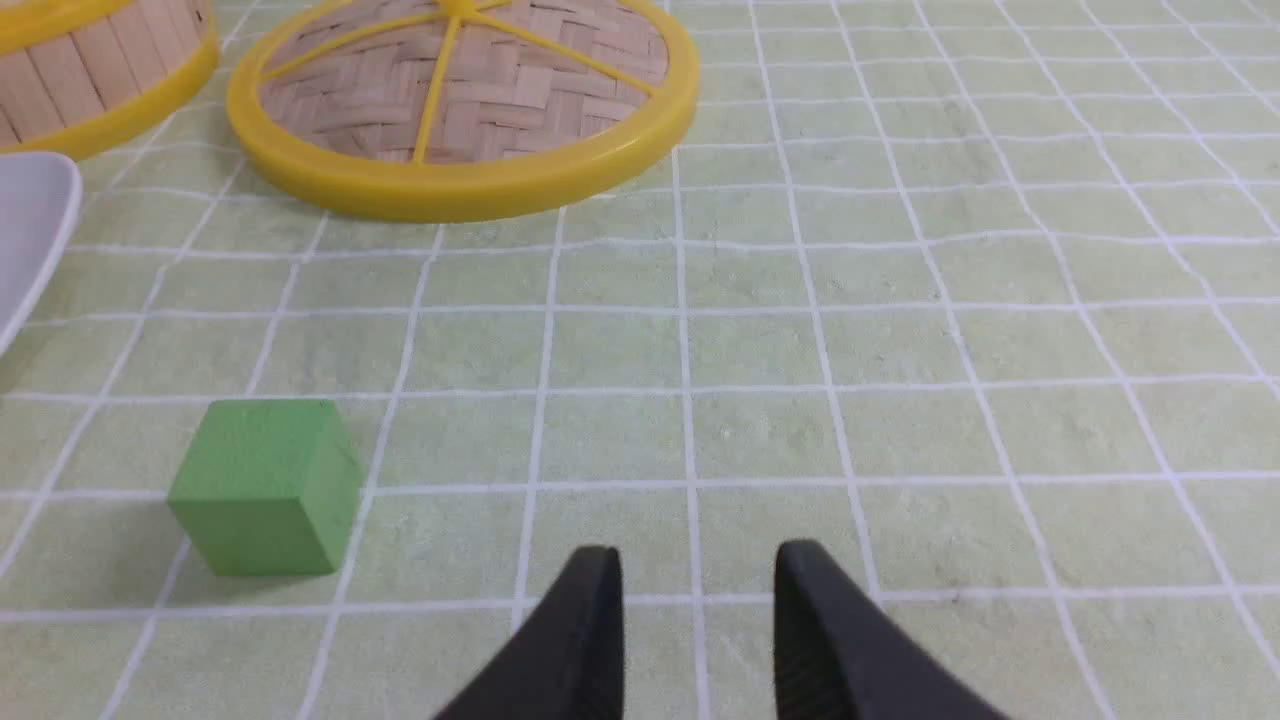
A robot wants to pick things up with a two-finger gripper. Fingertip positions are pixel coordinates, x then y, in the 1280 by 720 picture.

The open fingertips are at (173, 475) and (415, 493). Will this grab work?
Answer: Yes

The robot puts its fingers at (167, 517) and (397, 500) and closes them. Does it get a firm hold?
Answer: Yes

